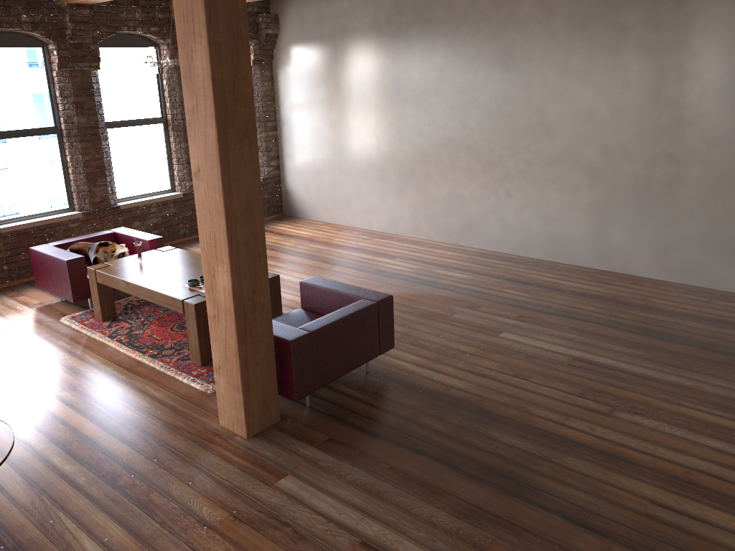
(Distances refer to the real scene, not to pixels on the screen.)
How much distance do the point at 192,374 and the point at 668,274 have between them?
194 inches

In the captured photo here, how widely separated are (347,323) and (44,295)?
4.24m

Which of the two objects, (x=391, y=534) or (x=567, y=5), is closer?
(x=391, y=534)

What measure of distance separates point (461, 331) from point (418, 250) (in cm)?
267

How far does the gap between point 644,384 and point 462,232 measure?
3937 mm

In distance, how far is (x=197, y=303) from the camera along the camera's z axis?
5014mm

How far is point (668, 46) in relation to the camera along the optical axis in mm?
6225

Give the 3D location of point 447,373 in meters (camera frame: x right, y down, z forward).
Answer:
(0.62, 0.98, 4.90)

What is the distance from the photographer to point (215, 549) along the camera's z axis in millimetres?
3168

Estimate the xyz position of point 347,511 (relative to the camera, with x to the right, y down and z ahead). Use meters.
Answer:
(-0.11, 1.42, 3.40)

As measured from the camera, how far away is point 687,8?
238 inches

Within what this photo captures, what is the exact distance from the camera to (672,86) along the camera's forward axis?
6284 mm

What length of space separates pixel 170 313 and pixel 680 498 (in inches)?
184

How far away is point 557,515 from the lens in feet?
10.9

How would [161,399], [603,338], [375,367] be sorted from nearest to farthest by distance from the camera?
[161,399], [375,367], [603,338]

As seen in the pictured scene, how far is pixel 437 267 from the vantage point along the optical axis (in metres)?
7.47

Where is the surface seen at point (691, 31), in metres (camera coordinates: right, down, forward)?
(3.09, -2.05, 6.06)

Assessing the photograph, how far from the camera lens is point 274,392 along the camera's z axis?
167 inches

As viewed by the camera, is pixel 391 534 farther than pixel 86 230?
No

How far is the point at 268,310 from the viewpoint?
161 inches

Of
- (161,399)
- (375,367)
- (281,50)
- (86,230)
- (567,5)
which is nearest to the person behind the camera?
(161,399)

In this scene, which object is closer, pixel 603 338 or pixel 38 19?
pixel 603 338

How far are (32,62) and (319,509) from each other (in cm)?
648
